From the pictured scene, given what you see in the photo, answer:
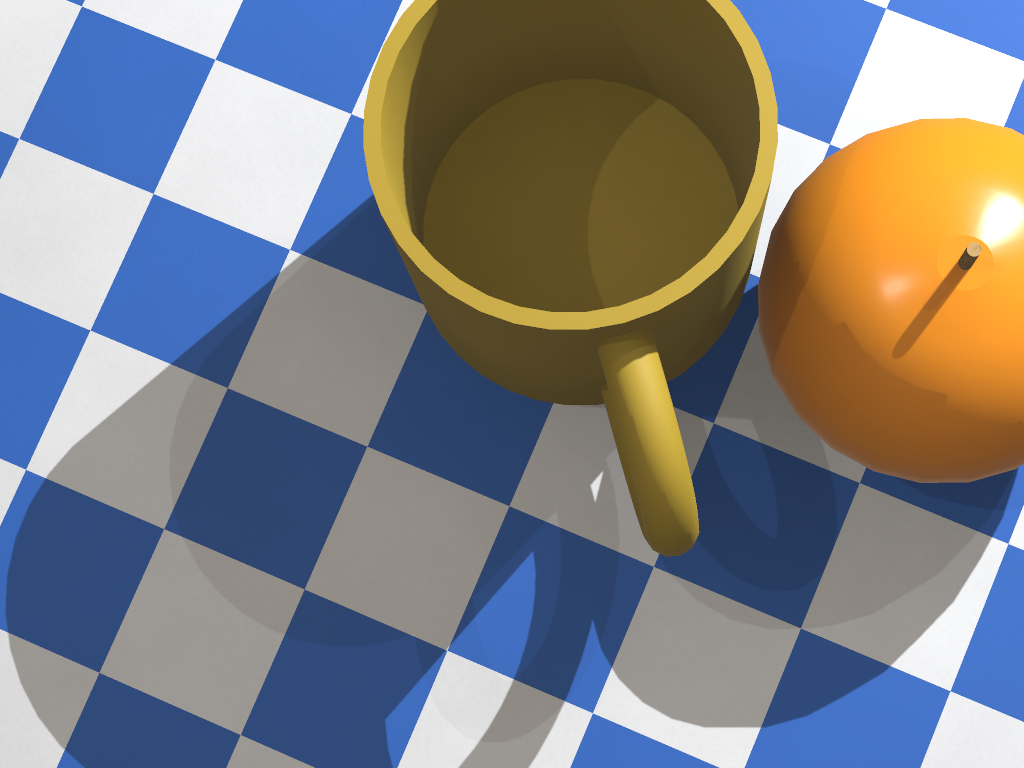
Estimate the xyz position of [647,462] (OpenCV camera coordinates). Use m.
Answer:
(0.023, 0.013, 0.369)

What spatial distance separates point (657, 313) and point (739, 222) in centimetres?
2.0

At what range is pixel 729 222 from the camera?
0.440m

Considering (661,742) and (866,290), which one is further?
(661,742)

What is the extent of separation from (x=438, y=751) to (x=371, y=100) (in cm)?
13.4

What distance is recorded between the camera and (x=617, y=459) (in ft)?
1.433

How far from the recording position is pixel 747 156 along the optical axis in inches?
15.83

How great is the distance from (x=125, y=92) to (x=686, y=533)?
0.527 feet

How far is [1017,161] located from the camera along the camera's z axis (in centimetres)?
38.5

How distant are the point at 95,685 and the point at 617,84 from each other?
0.528 feet

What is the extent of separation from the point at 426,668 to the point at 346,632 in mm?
18

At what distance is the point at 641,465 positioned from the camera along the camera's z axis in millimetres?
370

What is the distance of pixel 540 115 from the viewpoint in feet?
1.463

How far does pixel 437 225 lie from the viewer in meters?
0.443

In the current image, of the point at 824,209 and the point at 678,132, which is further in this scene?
the point at 678,132

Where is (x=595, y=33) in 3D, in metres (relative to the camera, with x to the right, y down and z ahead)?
(0.016, -0.067, 0.418)

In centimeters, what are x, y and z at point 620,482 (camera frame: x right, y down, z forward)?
(2.2, 2.0, 43.6)

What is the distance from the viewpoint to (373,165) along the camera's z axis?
36.9cm

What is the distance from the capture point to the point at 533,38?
0.419 m

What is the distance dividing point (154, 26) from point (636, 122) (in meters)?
0.104
